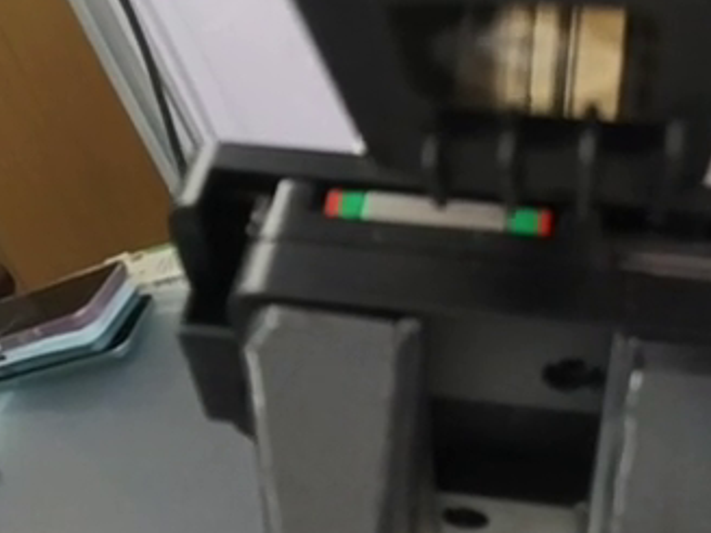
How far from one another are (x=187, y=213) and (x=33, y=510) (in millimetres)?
578

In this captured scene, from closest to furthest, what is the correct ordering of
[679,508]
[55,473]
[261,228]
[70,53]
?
[679,508]
[261,228]
[55,473]
[70,53]

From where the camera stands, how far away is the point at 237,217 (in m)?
0.16

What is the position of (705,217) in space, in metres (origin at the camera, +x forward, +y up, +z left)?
(0.138, 0.006, -0.045)

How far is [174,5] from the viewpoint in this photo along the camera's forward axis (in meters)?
0.74

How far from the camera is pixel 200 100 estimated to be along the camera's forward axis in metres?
0.78

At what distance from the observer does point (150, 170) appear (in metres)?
1.52

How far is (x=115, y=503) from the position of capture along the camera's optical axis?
0.65m

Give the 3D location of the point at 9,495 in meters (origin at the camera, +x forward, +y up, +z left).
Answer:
(0.702, -0.148, 0.227)

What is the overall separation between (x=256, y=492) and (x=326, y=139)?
0.28m

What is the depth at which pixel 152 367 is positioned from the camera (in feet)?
2.51

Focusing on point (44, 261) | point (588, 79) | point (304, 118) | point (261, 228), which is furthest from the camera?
point (44, 261)

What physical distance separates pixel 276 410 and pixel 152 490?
0.54 metres

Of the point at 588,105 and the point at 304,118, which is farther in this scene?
the point at 304,118

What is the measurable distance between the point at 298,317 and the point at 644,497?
0.05 m

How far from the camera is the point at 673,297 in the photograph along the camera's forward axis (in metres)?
0.13

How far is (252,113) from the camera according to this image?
778 mm

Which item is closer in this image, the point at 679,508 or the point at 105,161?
the point at 679,508

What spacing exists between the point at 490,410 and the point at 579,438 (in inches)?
0.53

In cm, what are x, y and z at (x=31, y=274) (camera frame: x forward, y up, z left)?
(168.3, -1.1, 50.0)

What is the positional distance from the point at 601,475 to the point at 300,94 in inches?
25.70

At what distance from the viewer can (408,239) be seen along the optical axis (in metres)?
0.14

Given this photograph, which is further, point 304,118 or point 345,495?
point 304,118
